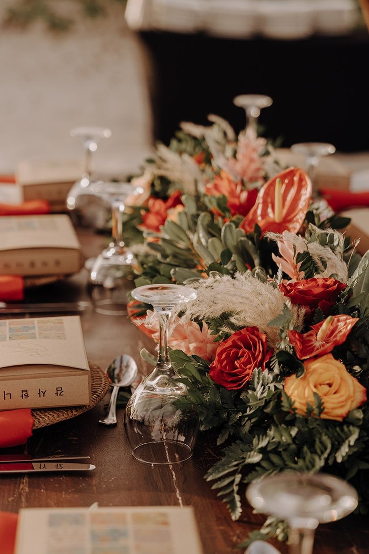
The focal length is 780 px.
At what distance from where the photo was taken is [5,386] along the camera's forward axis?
1.05m

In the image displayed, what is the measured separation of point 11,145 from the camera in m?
7.03

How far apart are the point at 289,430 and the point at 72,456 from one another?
0.95ft

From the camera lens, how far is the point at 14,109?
828cm

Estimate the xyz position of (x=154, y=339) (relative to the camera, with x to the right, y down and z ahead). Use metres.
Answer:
(-0.04, 0.09, 1.09)

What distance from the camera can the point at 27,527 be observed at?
0.72 metres

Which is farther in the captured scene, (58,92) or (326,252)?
(58,92)

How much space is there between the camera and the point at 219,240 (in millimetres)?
1333

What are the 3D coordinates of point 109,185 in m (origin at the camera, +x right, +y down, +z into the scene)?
(-0.15, -0.19, 1.61)

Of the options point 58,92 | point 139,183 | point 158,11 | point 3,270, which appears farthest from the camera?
point 58,92

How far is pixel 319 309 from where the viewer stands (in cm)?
99

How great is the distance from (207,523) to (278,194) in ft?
2.04

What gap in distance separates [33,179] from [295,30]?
3997 mm

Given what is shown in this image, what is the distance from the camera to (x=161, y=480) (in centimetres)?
96

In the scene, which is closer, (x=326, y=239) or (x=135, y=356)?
(x=326, y=239)

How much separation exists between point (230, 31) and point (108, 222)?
4021 millimetres

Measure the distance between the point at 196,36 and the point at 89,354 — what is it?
4694mm

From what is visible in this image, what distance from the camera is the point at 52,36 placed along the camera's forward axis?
10213 millimetres

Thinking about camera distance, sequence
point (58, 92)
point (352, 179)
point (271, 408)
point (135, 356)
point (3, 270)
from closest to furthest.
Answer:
point (271, 408) → point (135, 356) → point (3, 270) → point (352, 179) → point (58, 92)

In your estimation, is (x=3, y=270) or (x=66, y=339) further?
(x=3, y=270)

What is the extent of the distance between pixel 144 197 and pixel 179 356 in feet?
3.04

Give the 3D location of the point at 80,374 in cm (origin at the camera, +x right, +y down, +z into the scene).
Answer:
(-14, 14, 108)

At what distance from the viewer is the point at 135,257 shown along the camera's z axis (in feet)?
5.52
